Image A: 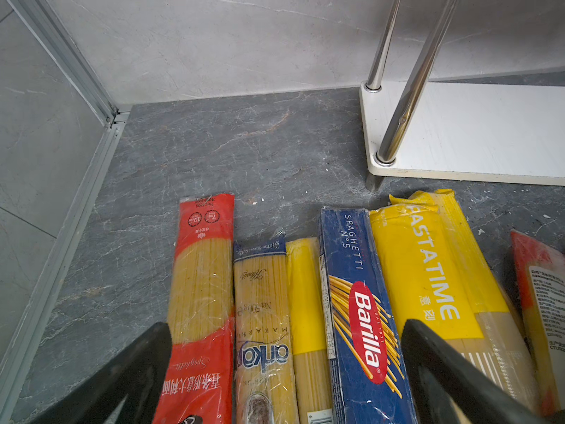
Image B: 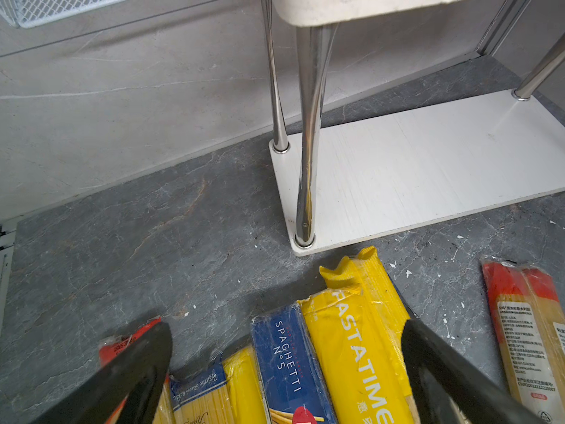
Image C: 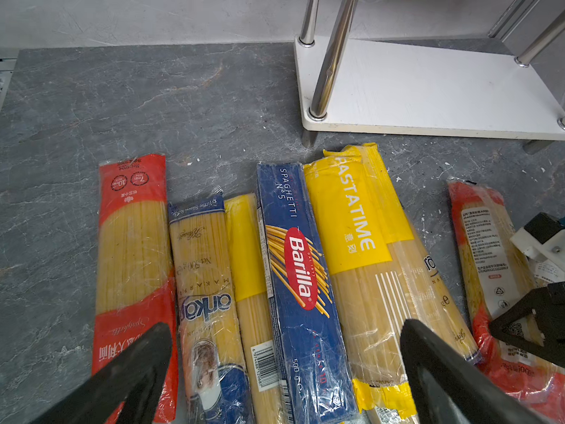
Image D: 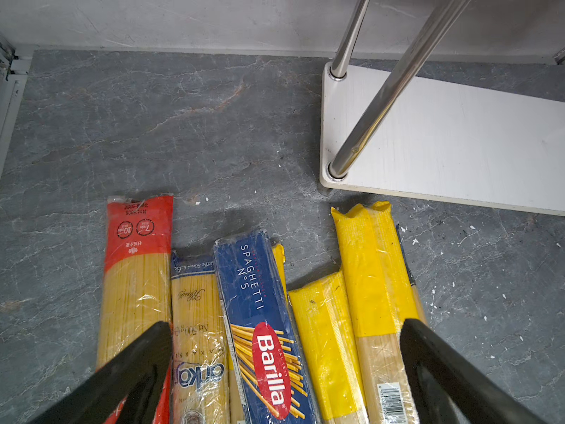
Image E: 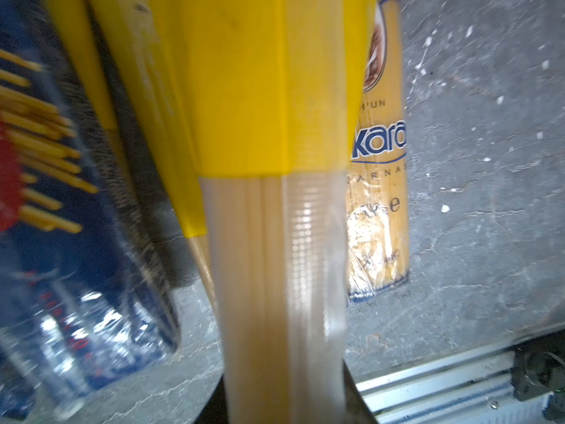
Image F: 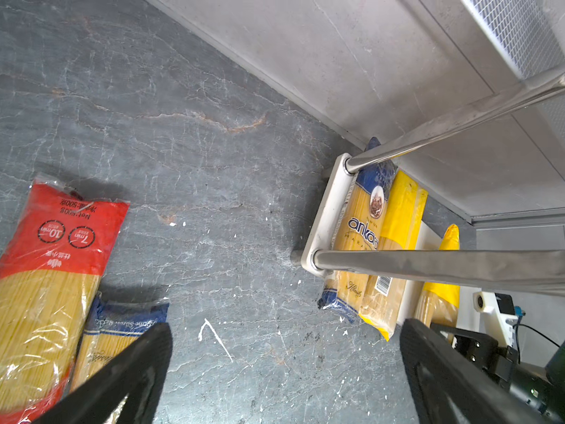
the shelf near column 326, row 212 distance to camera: 36.9 cm.
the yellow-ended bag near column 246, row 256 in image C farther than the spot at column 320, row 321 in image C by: 5.3 cm.
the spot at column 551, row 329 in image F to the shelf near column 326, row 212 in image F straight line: 70.5 cm.
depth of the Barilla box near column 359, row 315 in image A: 23.9 cm.
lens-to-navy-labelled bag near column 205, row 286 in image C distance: 27.0 cm.
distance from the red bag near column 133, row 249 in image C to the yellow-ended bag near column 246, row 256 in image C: 12.8 cm.
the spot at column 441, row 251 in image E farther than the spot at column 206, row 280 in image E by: 5.7 cm.
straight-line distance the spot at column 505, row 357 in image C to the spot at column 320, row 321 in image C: 23.2 cm.
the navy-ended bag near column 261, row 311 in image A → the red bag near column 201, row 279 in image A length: 8.3 cm.
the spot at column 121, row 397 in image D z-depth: 7.4 cm.
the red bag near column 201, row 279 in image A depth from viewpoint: 29.7 cm.
